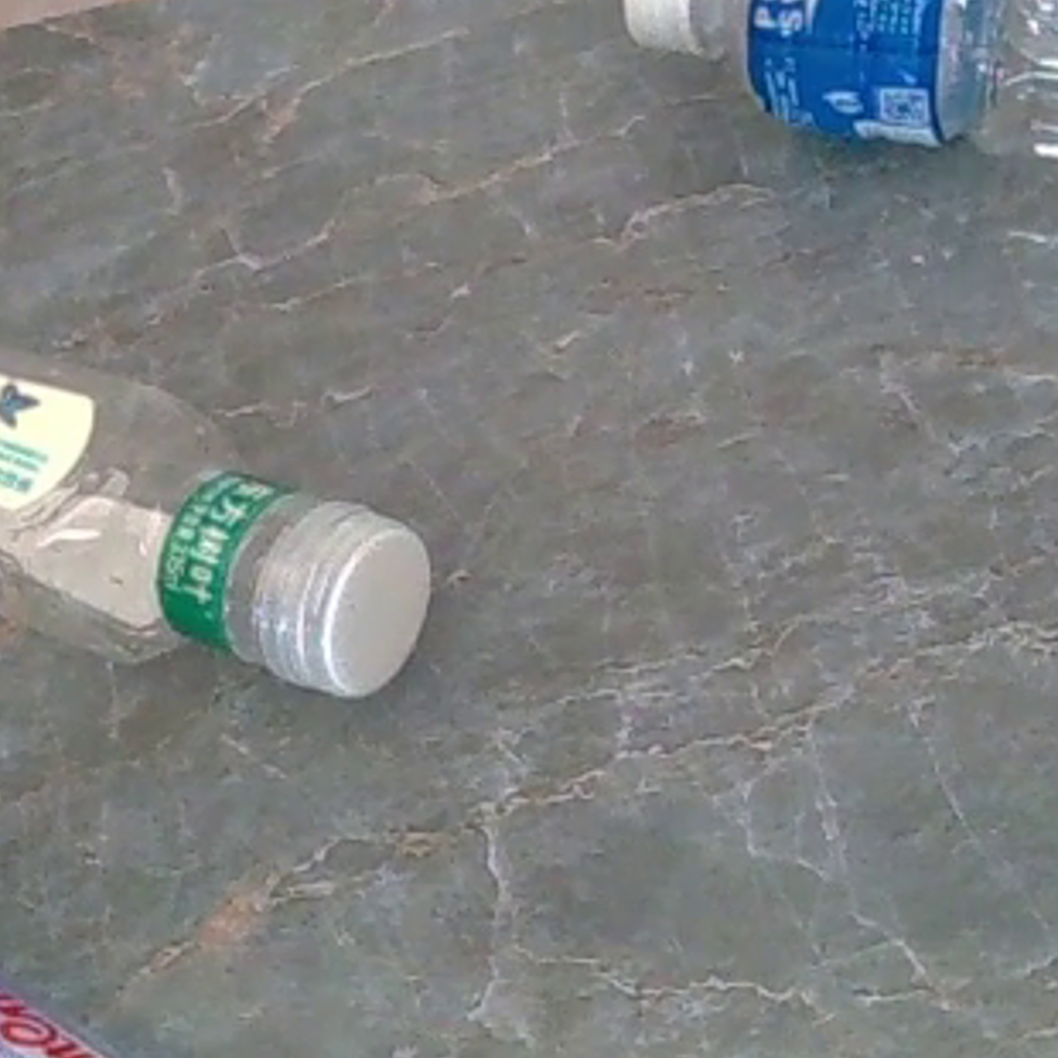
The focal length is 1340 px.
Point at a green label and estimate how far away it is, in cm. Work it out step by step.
Position in the image: (216, 523)
Edge pixels: (182, 634), (242, 474)
Apparent span = √((242 - 182)² + (634 - 474)²) = 171 px
Real span ≈ 3.8 cm
Depth = focal length × real span / apparent span = 1340 × 3.8 / 171 = 29.8 cm
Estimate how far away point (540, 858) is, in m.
0.28
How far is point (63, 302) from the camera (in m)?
0.42
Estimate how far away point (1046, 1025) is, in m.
0.24
